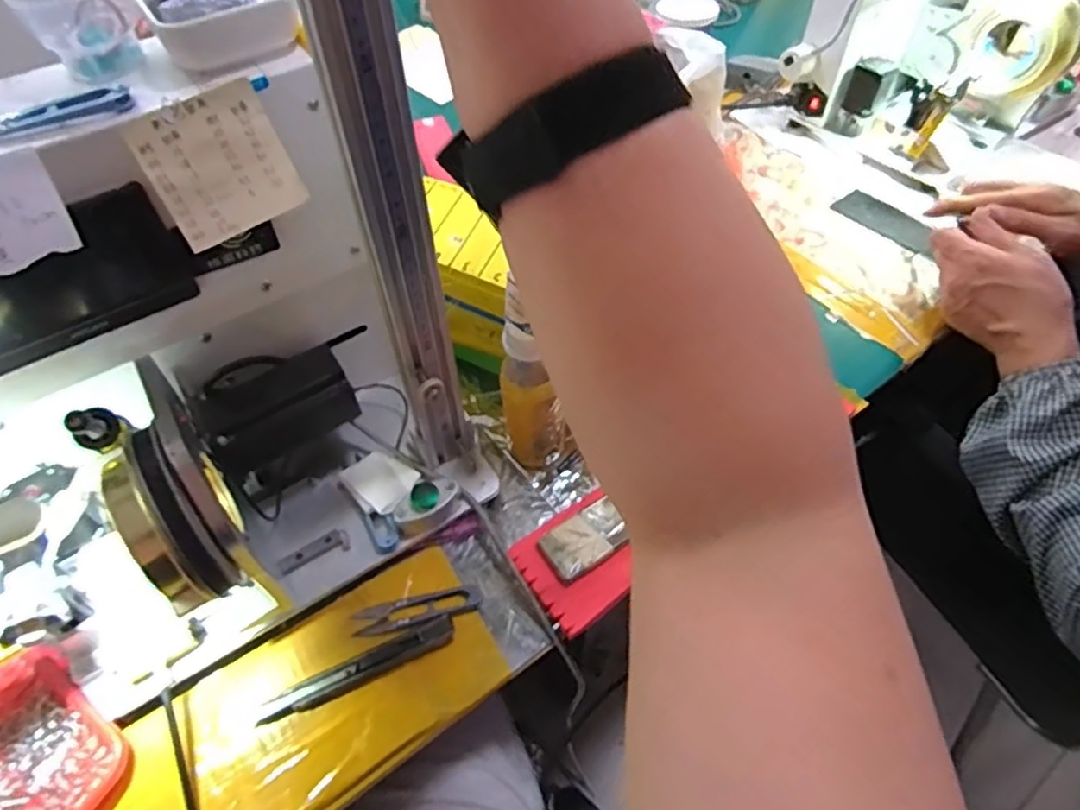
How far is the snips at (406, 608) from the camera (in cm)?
50.5
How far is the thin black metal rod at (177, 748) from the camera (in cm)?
45.0
